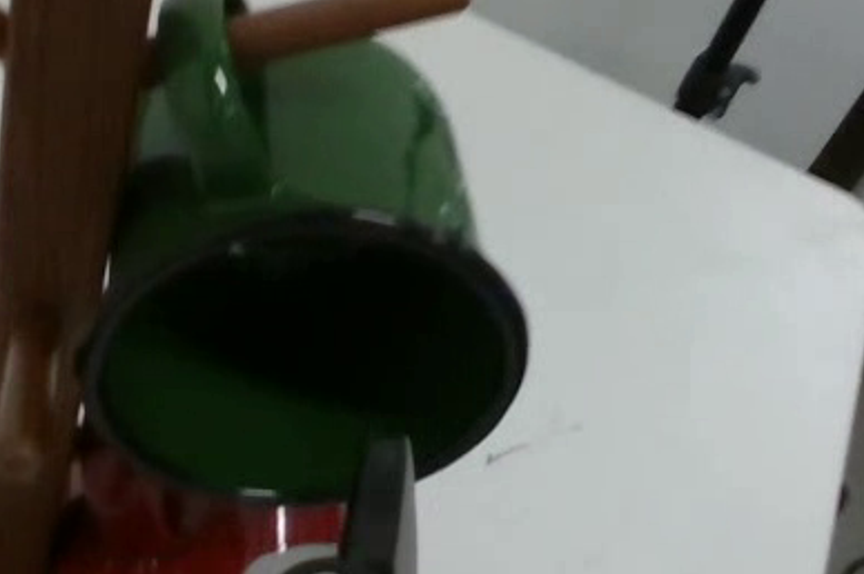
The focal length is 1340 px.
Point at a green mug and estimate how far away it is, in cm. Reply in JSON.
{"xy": [306, 305], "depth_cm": 32.9}
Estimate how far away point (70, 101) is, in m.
0.242
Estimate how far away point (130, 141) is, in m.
0.253
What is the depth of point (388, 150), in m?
0.262
